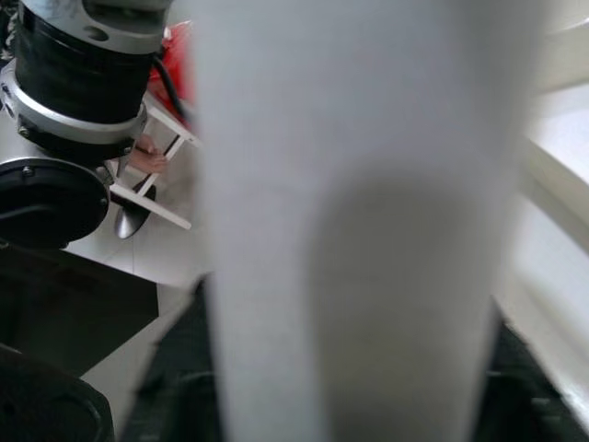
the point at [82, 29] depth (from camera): 18 cm.
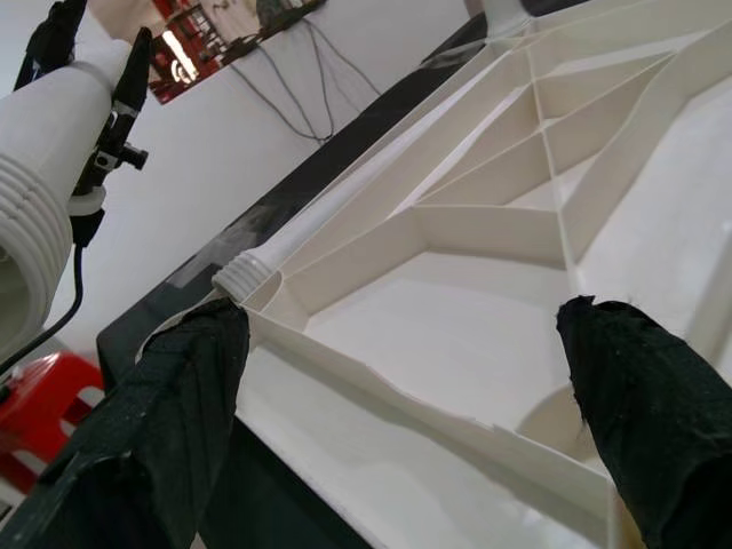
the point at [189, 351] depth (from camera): 8 cm.
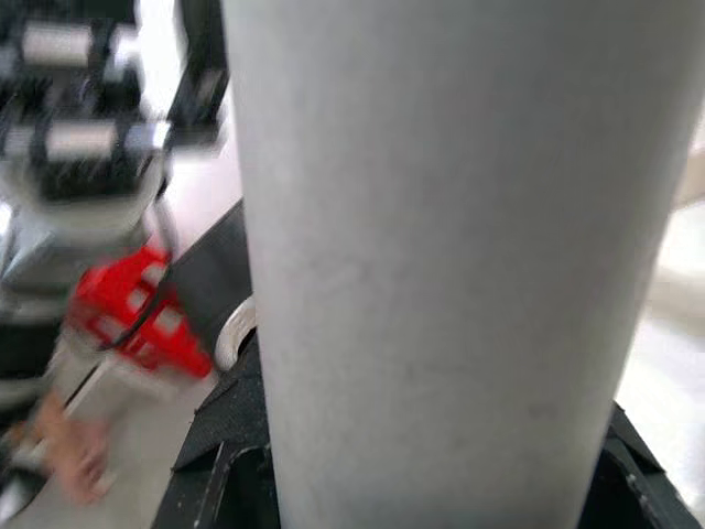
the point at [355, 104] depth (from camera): 5 cm.
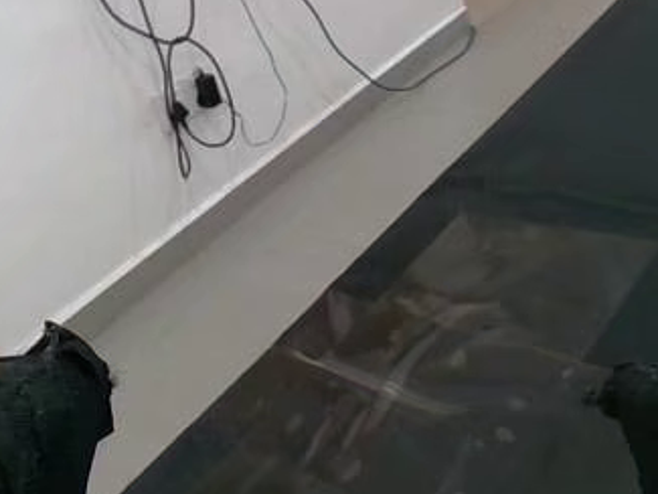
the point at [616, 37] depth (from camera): 34 cm.
